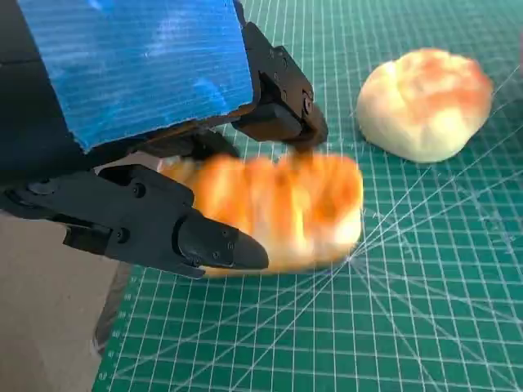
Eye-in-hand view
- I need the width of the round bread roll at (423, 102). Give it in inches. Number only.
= 2.9
